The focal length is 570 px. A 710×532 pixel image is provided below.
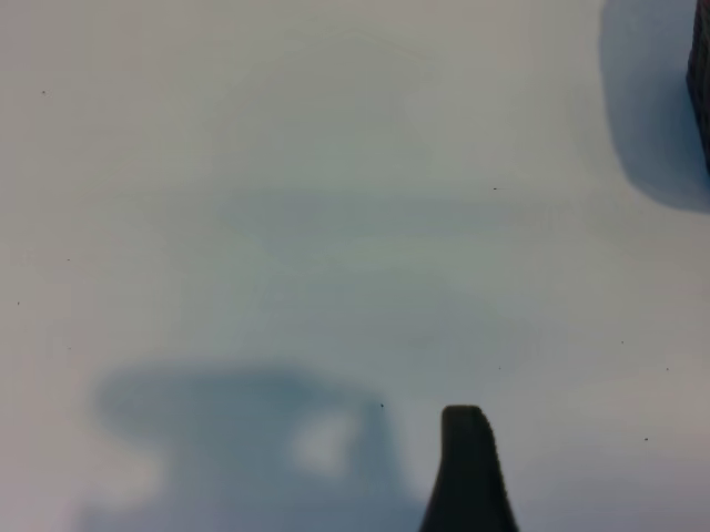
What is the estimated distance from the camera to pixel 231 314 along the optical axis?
1.071ft

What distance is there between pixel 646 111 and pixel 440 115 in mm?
137

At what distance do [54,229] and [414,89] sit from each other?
0.247 metres

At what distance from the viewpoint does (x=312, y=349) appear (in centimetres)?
31.5

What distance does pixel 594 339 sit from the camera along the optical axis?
31.5cm

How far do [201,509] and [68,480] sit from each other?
73 millimetres

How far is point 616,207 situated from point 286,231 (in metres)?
0.201

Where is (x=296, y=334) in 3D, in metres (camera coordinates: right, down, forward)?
(-0.036, 0.046, 0.320)

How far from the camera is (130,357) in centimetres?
32.0

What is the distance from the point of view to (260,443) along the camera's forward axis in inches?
11.97

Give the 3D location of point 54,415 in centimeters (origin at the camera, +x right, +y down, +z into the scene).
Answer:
(-16.7, 8.9, 31.5)

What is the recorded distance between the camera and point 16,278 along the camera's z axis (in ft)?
1.112

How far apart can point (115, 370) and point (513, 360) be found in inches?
8.57

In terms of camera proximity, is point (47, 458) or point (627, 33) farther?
point (627, 33)

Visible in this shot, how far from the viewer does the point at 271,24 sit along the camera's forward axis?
423 millimetres

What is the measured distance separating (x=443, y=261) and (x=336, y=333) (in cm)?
7.5

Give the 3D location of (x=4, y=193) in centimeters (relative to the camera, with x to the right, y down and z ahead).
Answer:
(-22.3, -3.6, 36.2)

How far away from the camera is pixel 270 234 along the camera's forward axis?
34.7 centimetres

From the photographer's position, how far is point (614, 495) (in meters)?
0.286
